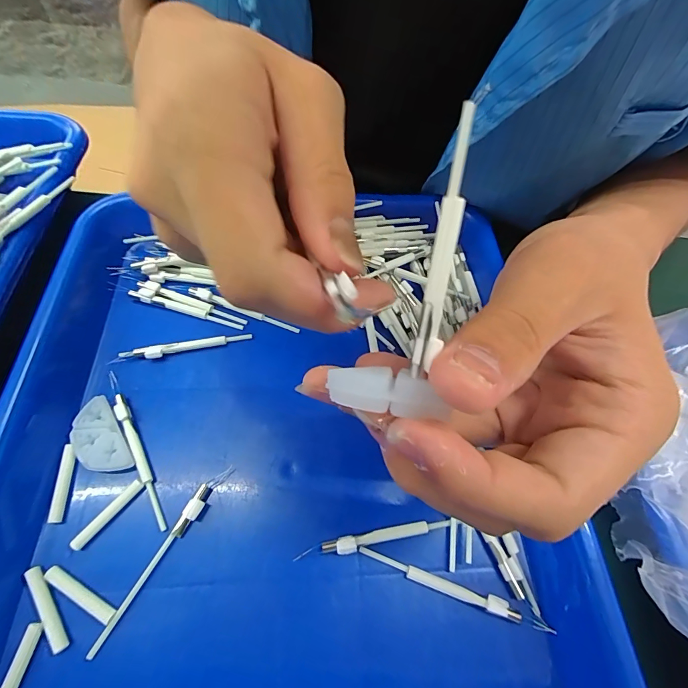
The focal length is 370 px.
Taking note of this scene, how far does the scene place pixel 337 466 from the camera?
18.1 cm

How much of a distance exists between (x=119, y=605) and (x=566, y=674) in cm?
17.7

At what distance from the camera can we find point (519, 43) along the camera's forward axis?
14.1cm

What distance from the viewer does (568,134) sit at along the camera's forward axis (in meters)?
0.18

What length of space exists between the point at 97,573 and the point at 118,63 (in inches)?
79.30

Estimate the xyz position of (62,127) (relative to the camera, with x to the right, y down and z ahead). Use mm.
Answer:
(-187, -144, 247)

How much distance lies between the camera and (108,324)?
211mm

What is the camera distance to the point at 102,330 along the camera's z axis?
0.689ft

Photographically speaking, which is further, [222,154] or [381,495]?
[381,495]

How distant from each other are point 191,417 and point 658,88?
0.26 meters

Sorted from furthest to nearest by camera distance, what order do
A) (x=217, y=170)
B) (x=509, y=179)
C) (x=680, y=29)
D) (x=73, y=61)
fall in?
1. (x=73, y=61)
2. (x=509, y=179)
3. (x=680, y=29)
4. (x=217, y=170)

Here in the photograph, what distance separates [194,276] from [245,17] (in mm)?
129

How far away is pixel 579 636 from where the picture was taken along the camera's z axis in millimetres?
142

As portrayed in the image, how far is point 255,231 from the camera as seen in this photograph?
93mm

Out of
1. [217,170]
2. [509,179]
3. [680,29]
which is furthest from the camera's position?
[509,179]

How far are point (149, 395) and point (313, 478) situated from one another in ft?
0.32

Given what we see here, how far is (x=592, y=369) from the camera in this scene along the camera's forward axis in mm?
109

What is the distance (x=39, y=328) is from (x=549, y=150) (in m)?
0.27

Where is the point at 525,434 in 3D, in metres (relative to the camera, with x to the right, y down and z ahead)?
(0.061, 0.030, 0.124)

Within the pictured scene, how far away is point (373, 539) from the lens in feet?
0.54

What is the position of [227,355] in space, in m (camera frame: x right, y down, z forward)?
(-0.065, 0.006, 0.208)

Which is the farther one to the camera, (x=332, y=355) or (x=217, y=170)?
(x=332, y=355)

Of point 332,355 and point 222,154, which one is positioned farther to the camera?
point 332,355
